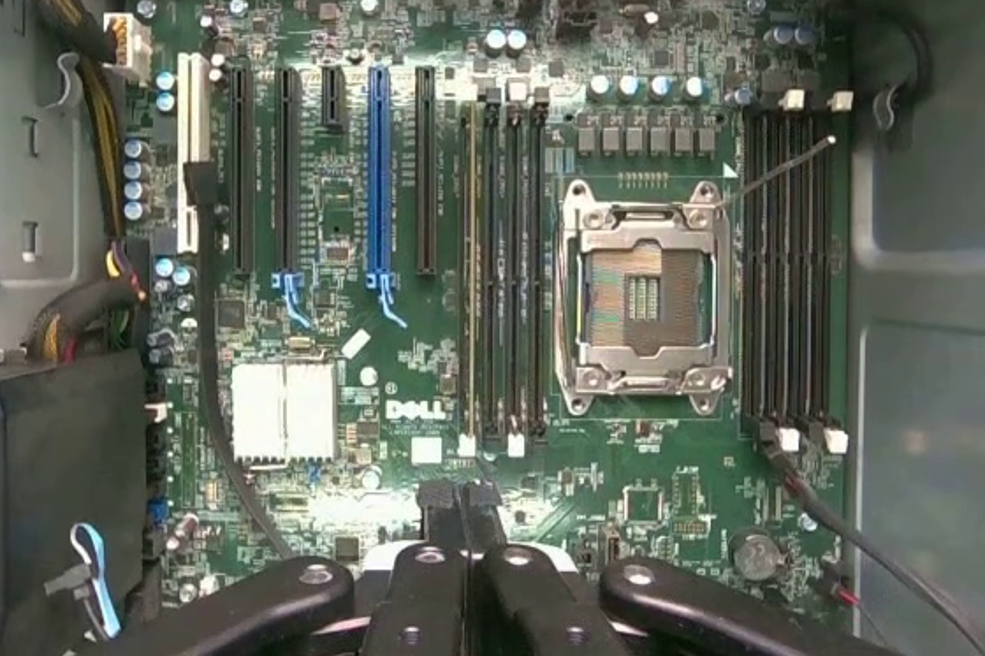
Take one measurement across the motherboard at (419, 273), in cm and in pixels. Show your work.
Real span ~ 30.5 cm
Opposite edges: (153, 273), (845, 273)
Span in pixels = 845 - 153 = 692 px
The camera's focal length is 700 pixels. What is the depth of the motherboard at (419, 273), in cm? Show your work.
Distance from the camera = focal length * real span / span in pixels = 700 * 30.5 / 692 = 30.9 cm
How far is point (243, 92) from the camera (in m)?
0.300
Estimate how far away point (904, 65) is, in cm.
27.3
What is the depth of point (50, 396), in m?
0.220
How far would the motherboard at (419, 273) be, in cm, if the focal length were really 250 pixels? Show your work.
Distance from the camera = focal length * real span / span in pixels = 250 * 30.5 / 692 = 11.0 cm
